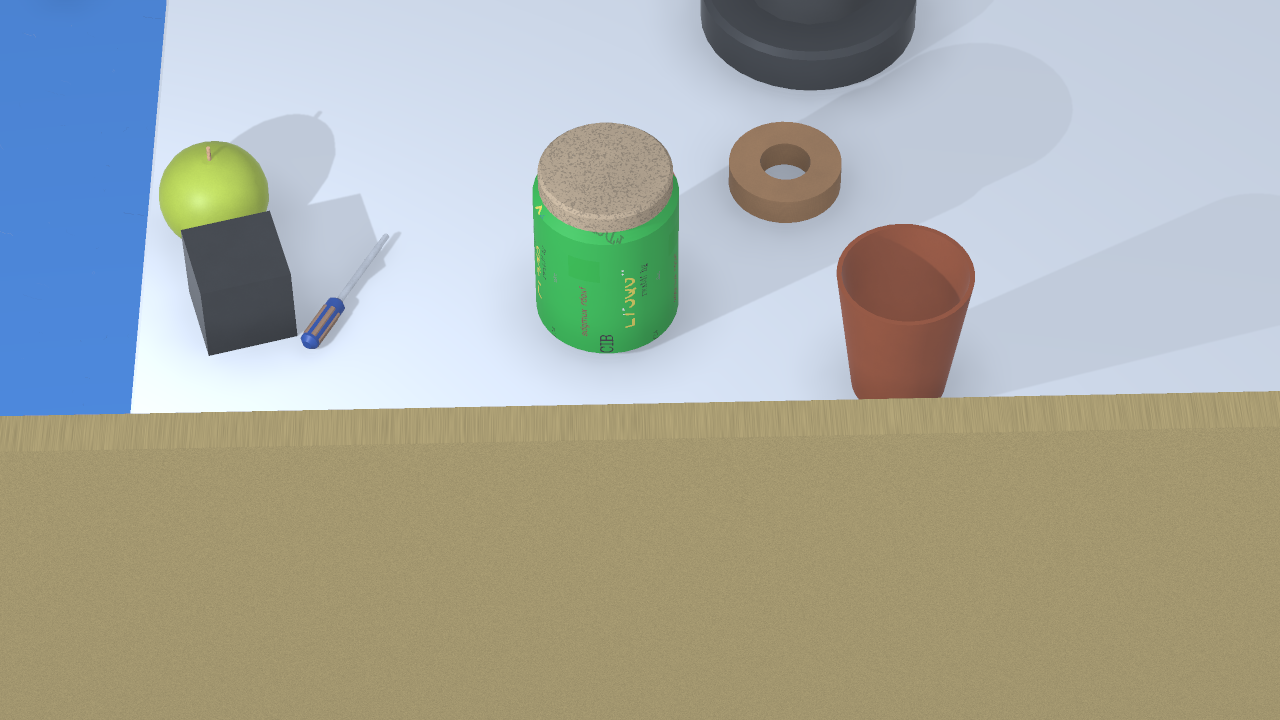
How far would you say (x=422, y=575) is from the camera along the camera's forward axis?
1685 mm

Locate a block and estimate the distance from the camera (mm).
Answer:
(239, 283), 2283 mm

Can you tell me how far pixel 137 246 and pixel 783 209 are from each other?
1048 millimetres

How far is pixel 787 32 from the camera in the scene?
8.058 ft

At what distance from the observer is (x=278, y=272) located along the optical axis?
2.289 metres

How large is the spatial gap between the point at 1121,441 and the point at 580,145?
0.702 m

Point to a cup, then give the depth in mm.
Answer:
(903,309), 2298 mm

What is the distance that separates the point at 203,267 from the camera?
2292mm

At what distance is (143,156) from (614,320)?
3.818ft

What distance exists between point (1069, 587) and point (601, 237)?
0.604 metres

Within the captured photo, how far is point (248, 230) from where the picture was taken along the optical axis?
2312 mm

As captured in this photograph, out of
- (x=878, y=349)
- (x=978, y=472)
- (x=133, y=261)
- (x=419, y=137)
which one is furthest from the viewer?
(x=133, y=261)

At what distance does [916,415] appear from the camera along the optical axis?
5.337ft

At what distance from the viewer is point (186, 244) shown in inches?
90.73

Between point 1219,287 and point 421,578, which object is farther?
point 1219,287

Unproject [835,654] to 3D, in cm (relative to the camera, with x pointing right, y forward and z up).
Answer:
(8.9, 173.5, -13.5)

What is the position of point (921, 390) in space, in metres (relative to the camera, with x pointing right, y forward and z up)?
(0.168, 2.264, -0.018)

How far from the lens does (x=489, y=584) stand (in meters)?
1.691

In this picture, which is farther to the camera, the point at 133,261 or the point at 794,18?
the point at 133,261
